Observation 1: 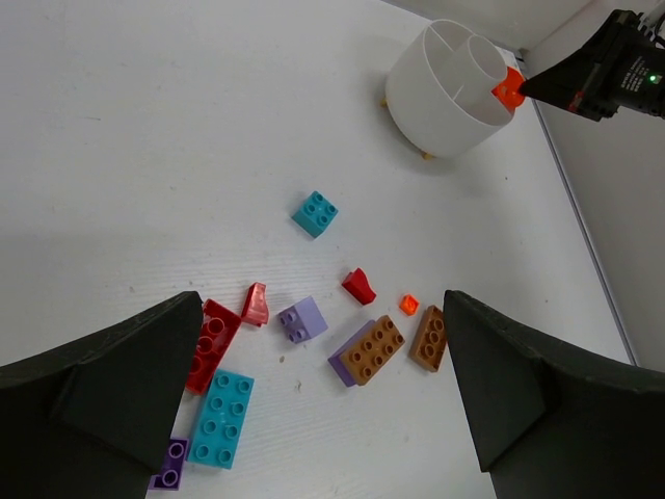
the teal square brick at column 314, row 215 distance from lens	38.9 cm
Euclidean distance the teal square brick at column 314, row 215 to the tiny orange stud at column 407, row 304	13.8 cm
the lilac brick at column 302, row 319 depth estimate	33.4 cm
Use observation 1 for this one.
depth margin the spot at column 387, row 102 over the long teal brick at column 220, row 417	23.9 cm
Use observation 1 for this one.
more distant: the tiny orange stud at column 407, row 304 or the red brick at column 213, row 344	The tiny orange stud
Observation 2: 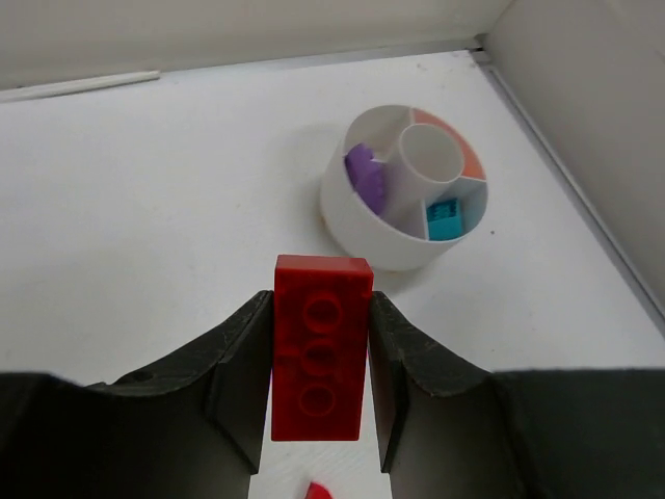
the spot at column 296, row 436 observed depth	13.9 cm
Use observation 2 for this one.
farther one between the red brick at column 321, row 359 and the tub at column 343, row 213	The tub
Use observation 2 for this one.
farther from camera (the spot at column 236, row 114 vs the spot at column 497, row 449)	The spot at column 236, row 114
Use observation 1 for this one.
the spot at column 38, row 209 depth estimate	29.2 cm
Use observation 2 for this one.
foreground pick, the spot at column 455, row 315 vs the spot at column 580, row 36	The spot at column 455, row 315
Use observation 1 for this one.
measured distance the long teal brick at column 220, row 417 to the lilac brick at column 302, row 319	9.5 cm
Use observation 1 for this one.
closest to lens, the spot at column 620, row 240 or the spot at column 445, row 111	The spot at column 445, row 111
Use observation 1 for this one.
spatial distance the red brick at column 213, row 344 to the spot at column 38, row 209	16.0 cm
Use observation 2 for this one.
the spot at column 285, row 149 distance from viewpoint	44.8 cm
